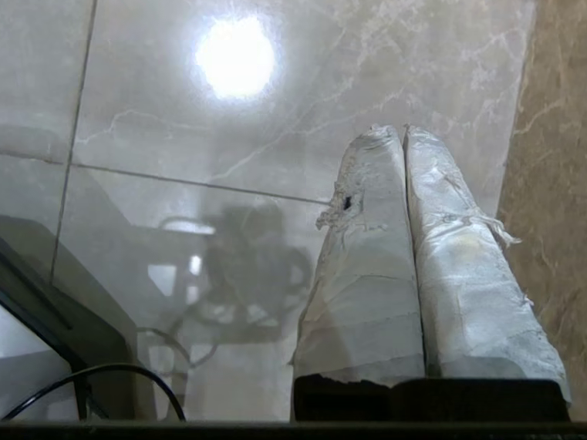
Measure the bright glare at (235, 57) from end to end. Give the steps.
Actual size ≈ 9.9 cm
Endpoints: (217, 22), (255, 94)
Apparent size = √((255 − 217)² + (94 − 22)²) = 81 px
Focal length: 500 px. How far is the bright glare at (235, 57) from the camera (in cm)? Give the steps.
Distance from the camera = focal length × actual size / apparent size = 500 × 9.9 / 81 = 61.1 cm
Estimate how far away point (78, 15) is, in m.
0.570
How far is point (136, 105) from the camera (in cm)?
59.5
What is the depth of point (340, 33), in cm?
64.5
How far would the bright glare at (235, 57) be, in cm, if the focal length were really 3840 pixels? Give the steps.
Distance from the camera = focal length × actual size / apparent size = 3840 × 9.9 / 81 = 469.3 cm
